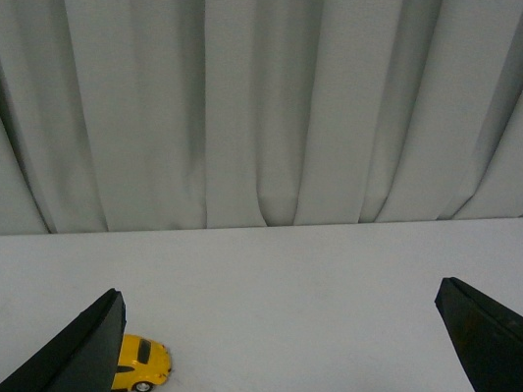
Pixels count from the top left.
Please give the horizontal and the vertical move that line up the jaws with the toy at (x=141, y=363). [centimetres] Leave out the unit. Positive means right and up. [-8.9, -22.5]
After a 32 centimeters push forward along its pointing axis, is the end effector still shy of the toy at (x=141, y=363)? No.
